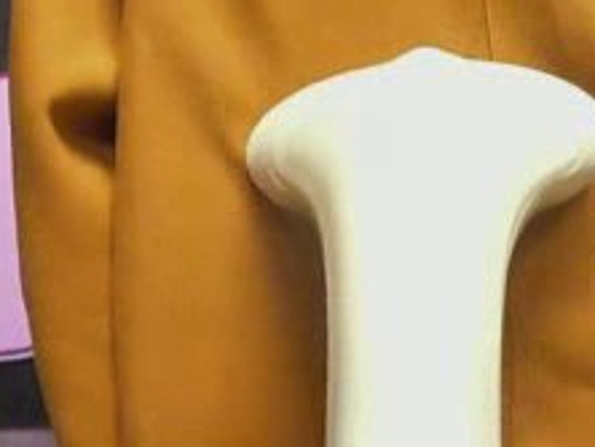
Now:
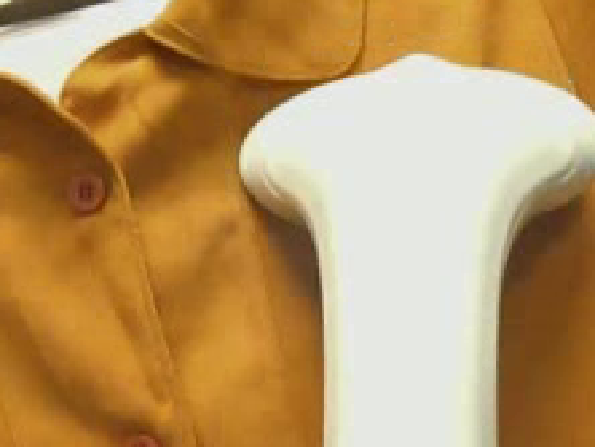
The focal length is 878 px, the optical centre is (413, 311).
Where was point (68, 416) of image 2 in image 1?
[564, 78]
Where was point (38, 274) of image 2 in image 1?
out of view
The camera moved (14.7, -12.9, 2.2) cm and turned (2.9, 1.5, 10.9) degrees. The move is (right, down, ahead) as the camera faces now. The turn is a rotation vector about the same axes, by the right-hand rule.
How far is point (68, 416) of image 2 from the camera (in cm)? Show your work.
Same point in image 1: (564, 78)
Lens distortion: too large to triangulate
Depth by eye ≈ 28.4 cm
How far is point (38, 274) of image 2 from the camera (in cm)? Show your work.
Same point in image 1: out of view, so can't triangulate
Depth by eye ≈ 28.4 cm
